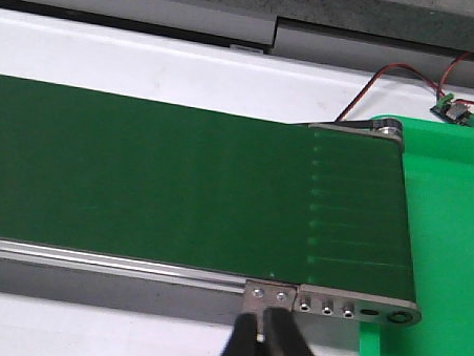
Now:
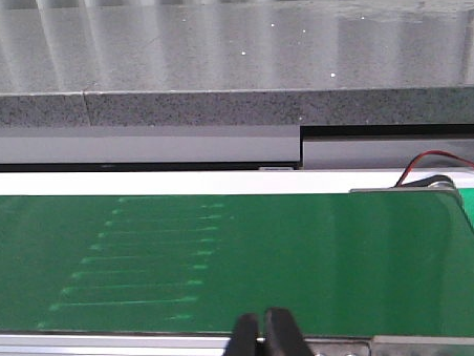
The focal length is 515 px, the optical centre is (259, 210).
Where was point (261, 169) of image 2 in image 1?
[232, 47]
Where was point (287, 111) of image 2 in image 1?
[267, 0]
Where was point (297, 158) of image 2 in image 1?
[269, 41]
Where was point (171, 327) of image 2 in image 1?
[143, 252]
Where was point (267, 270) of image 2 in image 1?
[227, 205]
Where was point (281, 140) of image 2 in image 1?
[256, 21]
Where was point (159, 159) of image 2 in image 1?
[129, 16]
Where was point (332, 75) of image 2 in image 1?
out of view
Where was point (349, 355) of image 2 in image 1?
[281, 293]
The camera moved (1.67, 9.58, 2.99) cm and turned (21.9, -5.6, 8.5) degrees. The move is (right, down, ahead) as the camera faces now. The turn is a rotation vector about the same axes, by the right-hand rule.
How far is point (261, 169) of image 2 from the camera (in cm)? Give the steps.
Match in image 1: (232, 47)
Lens distortion: small
Corrected for the turn = (232, 47) rotated by (-21.9, 5.6, -8.5) degrees = (274, 250)
Shift in y = 250 - 169 = 81 px
Pixels from centre = 250 - 210 = 40 px
Depth = (focal length × move down - pixels from centre × move ahead) / shift = (515 × 9.58 - 40 × 2.99) / 81 = (4933.7 - 119.6) / 81 = 4814.1 / 81 = 59.4 cm
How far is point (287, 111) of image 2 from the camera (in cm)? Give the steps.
Match in image 1: (267, 0)
Lens distortion: small
Corrected for the turn = (267, 0) rotated by (-21.9, 5.6, -8.5) degrees = (301, 204)
Shift in y = 204 - 111 = 93 px
Pixels from centre = 204 - 210 = -6 px
Depth = (focal length × move down - pixels from centre × move ahead) / shift = (515 × 9.58 - (-6) × 2.99) / 93 = (4933.7 - (-17.94)) / 93 = 4951.64 / 93 = 53.2 cm
